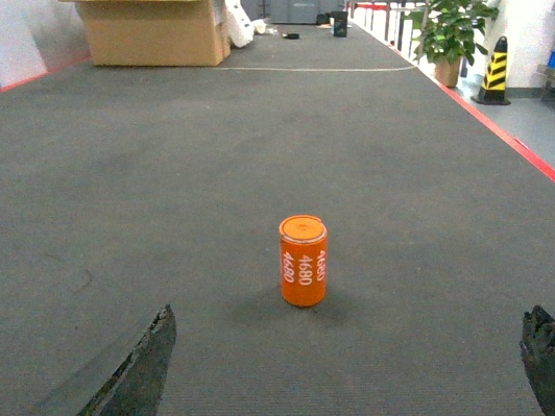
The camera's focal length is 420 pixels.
- From where this photo was taken, how far away is the spot at pixel x=78, y=214?
A. 581 millimeters B. 1035 millimeters
- A
- Work out which of the spot at pixel x=85, y=145 and the spot at pixel x=373, y=415 is closer to the camera.
A. the spot at pixel x=373, y=415 B. the spot at pixel x=85, y=145
- A
- Need depth of the spot at pixel x=493, y=313 from the camera.
A. 382 millimeters B. 611 millimeters
- A
- In three-dimensional space, how far apart are the spot at pixel x=85, y=145 and the spot at pixel x=373, y=415?
A. 2995 millimeters B. 1483 millimeters C. 735 millimeters D. 6049 millimeters
- C
- Estimate the distance between the camera and the spot at pixel x=404, y=155.
A. 740 millimeters B. 1495 millimeters
- A
- Camera distance of the spot at pixel x=442, y=260?
A. 273 millimeters B. 457 millimeters
- B
- What is the distance between the camera and the spot at pixel x=303, y=294?
A. 279 millimeters B. 395 millimeters
- B
- Next, the distance between the spot at pixel x=442, y=260 and the spot at pixel x=303, y=294.
A. 175 millimeters B. 269 millimeters C. 413 millimeters
- A
